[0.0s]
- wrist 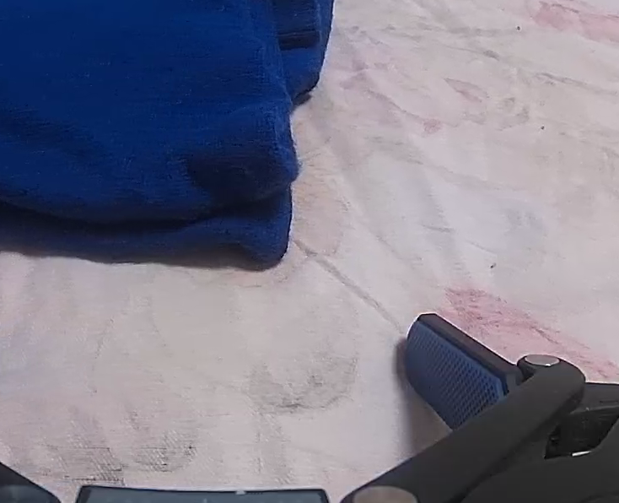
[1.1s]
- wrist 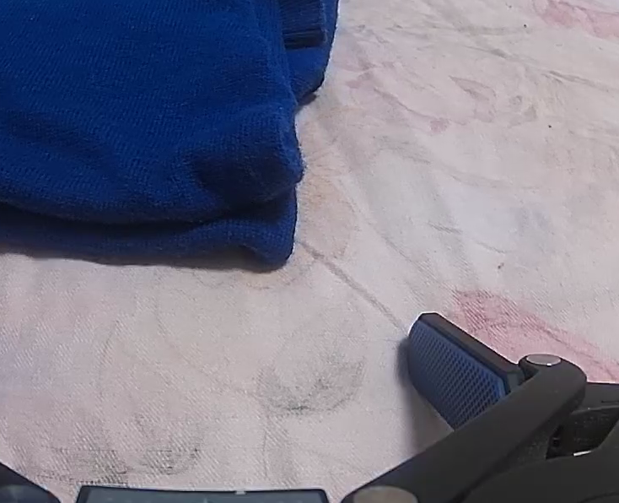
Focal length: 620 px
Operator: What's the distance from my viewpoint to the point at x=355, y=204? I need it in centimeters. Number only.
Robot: 19.3
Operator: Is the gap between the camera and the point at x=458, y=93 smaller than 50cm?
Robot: Yes.
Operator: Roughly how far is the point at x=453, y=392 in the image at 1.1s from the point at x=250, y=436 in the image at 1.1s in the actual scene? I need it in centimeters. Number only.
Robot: 4.7
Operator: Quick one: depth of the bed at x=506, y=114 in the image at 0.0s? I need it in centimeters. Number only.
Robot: 23.9
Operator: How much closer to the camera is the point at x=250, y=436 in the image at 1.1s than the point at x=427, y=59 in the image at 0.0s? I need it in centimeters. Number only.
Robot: 12.5
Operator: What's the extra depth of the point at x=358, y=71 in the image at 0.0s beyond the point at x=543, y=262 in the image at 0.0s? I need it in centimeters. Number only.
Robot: 6.6
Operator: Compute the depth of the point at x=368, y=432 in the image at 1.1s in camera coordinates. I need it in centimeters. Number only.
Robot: 14.1
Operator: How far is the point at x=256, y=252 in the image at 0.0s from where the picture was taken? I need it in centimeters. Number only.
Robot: 17.1
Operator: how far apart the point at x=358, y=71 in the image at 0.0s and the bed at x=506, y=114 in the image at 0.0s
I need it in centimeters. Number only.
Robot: 6.3
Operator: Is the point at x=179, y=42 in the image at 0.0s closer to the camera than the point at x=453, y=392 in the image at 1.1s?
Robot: No.
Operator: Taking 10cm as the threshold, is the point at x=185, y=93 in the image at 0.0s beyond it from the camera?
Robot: Yes.
